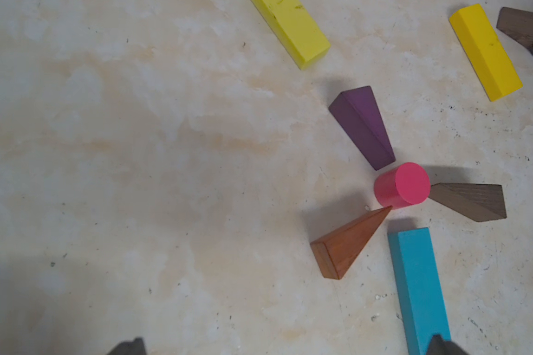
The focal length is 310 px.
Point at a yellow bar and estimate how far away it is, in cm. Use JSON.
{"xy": [295, 29], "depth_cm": 25.2}
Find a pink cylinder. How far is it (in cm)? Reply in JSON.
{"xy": [401, 185], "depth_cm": 22.8}
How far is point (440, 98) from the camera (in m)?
0.291
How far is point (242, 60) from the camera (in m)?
0.249
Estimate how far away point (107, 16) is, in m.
0.230
